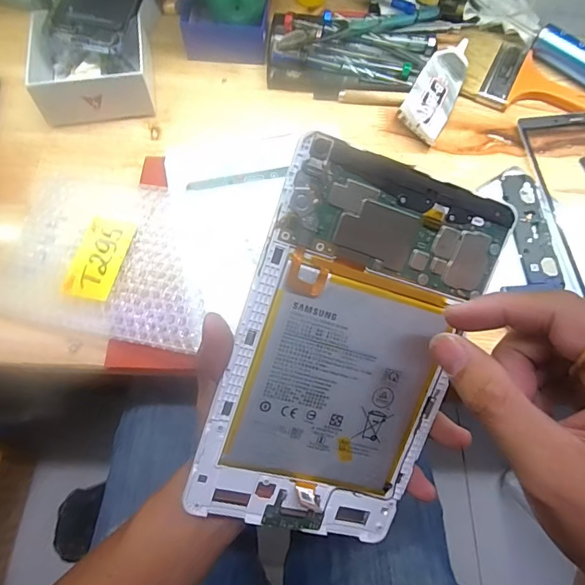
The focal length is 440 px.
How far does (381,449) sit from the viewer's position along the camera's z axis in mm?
245

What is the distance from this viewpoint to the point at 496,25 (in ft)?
1.514

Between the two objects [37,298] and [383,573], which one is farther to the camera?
[383,573]

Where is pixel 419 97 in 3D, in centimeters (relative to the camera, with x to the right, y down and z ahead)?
(12.4, -19.0, 42.2)

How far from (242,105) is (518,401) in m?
0.375

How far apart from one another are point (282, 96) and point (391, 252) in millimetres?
286

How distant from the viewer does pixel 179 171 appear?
0.386 m

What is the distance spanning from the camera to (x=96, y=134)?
1.370ft

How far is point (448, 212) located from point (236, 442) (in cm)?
16.0

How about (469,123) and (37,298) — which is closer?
(37,298)

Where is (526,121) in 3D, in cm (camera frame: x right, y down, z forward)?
(22.7, -16.6, 42.1)

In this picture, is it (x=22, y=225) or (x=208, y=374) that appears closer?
(x=208, y=374)

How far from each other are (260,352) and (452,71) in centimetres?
36.7

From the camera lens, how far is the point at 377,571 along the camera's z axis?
39.8 centimetres

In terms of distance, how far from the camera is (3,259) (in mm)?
360

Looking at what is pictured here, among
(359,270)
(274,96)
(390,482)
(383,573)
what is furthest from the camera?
(274,96)

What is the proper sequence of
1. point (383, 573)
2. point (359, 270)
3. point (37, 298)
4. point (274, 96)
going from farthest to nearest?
point (274, 96)
point (383, 573)
point (37, 298)
point (359, 270)

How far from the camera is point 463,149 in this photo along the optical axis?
0.420 m

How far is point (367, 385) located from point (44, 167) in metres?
0.354

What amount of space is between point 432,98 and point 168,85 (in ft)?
0.868

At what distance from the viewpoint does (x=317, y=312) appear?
0.221 meters

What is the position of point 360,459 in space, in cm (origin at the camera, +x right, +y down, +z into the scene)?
(3.8, 9.2, 24.4)

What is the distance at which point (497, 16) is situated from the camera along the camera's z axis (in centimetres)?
46.1
